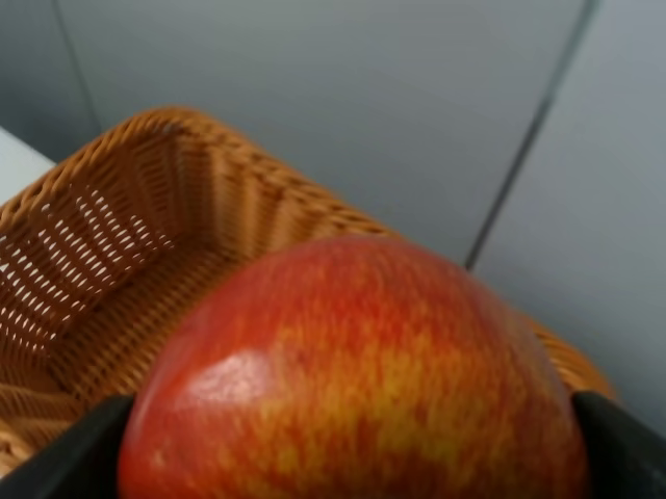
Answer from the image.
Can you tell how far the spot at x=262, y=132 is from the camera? The camera sees the spot at x=262, y=132 at a depth of 52 centimetres.
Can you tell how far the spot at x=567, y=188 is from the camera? The camera sees the spot at x=567, y=188 at a depth of 37 centimetres.
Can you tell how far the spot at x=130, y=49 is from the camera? The camera sees the spot at x=130, y=49 at a depth of 56 centimetres.
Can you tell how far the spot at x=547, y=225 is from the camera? The camera sees the spot at x=547, y=225 at a depth of 40 centimetres.
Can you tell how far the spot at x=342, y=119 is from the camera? The camera sees the spot at x=342, y=119 at a depth of 45 centimetres.
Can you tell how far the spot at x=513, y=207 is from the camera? The camera sees the spot at x=513, y=207 at a depth of 41 centimetres.
